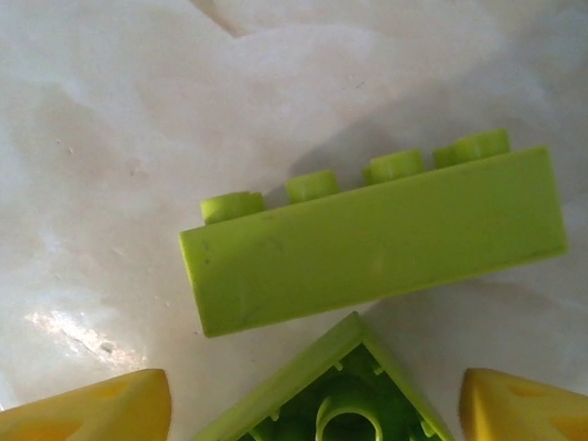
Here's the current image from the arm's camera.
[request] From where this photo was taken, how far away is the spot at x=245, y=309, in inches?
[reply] 2.9 inches.
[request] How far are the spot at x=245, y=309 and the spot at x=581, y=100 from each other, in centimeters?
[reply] 9.1 centimeters.
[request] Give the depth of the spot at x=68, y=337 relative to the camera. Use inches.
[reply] 4.3 inches.
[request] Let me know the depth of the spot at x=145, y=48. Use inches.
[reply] 4.1 inches.
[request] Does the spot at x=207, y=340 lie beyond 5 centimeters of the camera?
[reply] Yes.
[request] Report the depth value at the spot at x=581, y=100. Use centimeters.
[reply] 9.9 centimeters.
